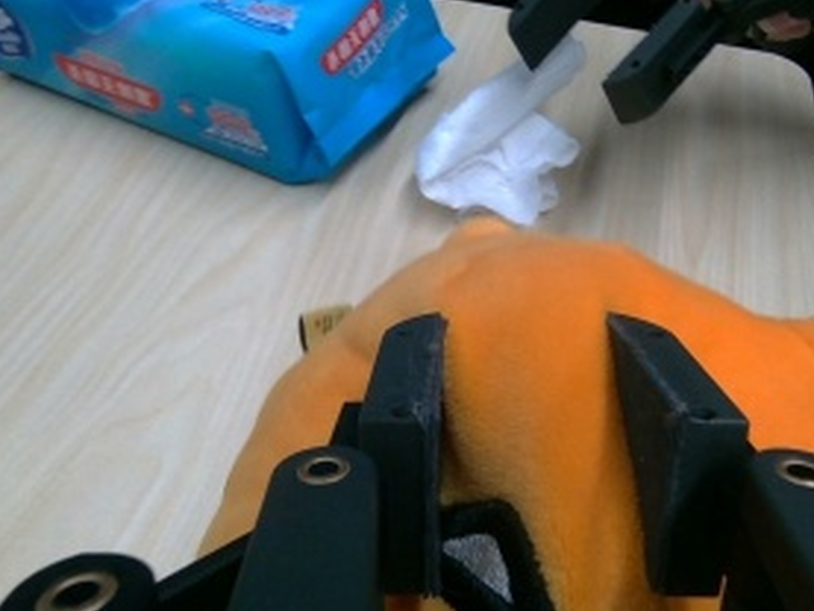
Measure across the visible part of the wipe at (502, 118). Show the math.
Physical size: about 5.3 cm
Edge pixels: (462, 101), (578, 152)
Apparent size = sqrt((578 - 462)^2 + (152 - 101)^2) = 127 px
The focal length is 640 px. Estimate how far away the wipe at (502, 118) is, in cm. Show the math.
Depth = focal length * physical size / apparent size = 640 * 5.3 / 127 = 26.7 cm
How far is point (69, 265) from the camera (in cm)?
24.8
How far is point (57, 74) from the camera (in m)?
0.296
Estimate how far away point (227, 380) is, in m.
0.219
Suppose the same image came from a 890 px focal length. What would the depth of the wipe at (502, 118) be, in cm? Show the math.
Depth = focal length * physical size / apparent size = 890 * 5.3 / 127 = 37.1 cm
